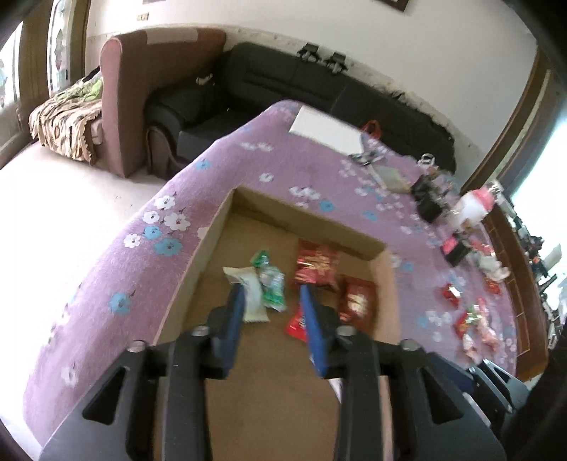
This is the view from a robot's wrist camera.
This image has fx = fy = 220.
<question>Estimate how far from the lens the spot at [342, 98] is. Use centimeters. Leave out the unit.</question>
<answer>117.6</answer>
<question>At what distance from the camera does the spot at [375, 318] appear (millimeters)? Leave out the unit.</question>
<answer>218</answer>
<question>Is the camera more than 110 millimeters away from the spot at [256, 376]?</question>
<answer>Yes.</answer>
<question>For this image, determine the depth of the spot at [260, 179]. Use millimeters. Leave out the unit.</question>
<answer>302</answer>
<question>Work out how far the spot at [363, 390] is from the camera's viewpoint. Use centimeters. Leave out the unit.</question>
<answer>4.7</answer>
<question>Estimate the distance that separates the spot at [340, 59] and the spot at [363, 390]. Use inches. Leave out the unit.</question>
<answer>65.5</answer>
